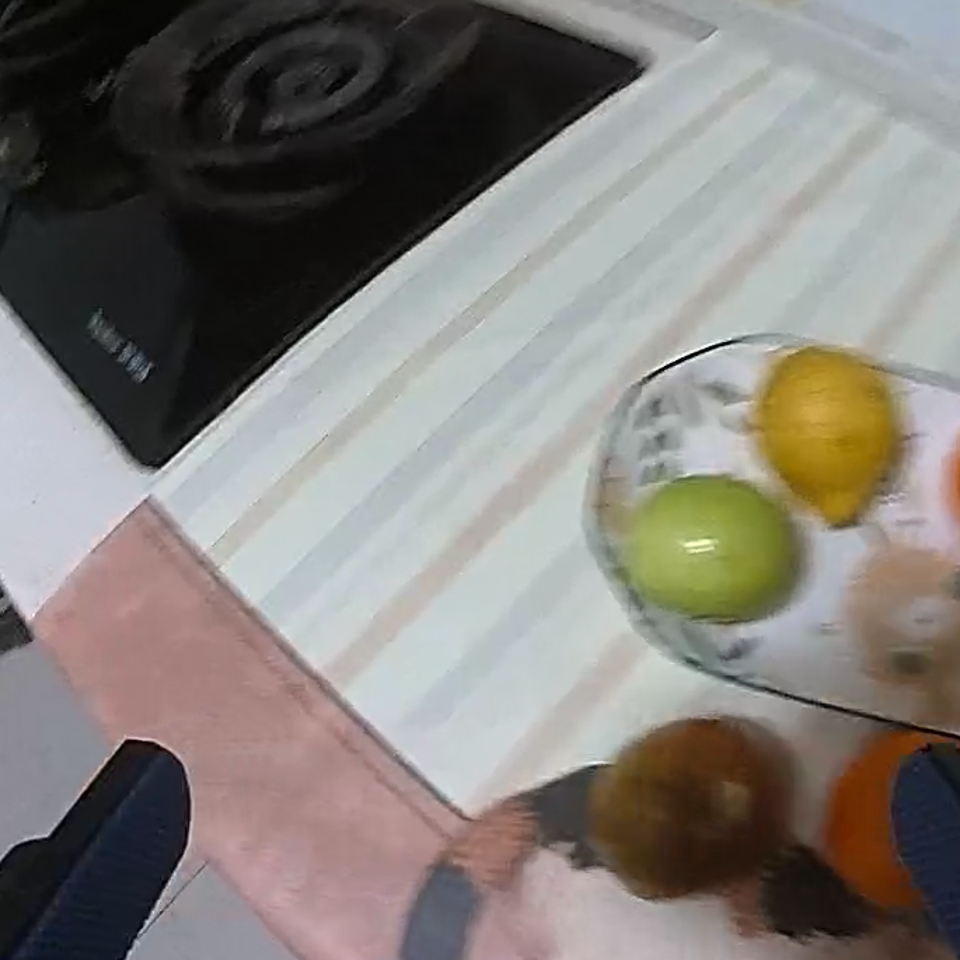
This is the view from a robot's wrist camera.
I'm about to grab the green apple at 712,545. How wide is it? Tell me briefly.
Something like 6.3 centimetres.

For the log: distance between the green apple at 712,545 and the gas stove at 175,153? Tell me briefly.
Just about 37.6 centimetres.

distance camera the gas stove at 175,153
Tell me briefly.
About 44.0 centimetres from the camera.

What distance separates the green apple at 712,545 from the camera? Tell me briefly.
Maybe 29.4 centimetres.

